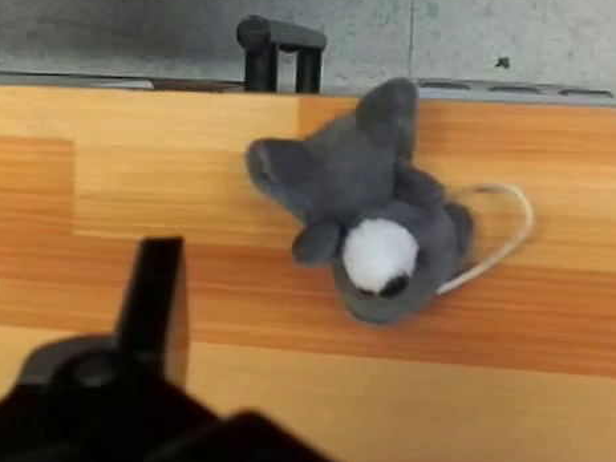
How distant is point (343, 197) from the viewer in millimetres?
257

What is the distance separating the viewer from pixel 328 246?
24.5cm

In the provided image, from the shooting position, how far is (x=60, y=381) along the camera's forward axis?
0.112 meters

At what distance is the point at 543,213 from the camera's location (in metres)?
0.278

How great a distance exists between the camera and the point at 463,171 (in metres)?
0.280

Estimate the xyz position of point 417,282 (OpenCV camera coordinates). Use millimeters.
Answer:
(28, 13, 254)

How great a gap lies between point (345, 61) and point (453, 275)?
0.611 m

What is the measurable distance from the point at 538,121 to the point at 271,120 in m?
0.077

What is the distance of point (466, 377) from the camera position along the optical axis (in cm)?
29.1

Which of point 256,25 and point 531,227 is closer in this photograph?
point 531,227

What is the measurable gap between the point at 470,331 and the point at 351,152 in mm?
68

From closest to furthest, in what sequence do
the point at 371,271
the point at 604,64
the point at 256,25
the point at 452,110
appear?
1. the point at 371,271
2. the point at 452,110
3. the point at 256,25
4. the point at 604,64

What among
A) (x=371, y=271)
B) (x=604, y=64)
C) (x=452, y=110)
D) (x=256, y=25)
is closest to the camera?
(x=371, y=271)

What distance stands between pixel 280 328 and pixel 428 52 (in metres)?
0.601

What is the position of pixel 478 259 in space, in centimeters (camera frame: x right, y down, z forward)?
(4.9, 0.8, 28.3)

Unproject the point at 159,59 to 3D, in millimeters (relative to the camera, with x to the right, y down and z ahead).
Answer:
(-139, -162, 904)

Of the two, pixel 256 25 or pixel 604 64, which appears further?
pixel 604 64

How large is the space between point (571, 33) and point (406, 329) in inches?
23.91

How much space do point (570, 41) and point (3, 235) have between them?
63.5cm

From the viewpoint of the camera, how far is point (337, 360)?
29.6 cm

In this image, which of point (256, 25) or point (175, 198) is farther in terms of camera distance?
point (256, 25)

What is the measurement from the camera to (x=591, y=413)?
28.7 centimetres

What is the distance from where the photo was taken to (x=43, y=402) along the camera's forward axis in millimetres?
111
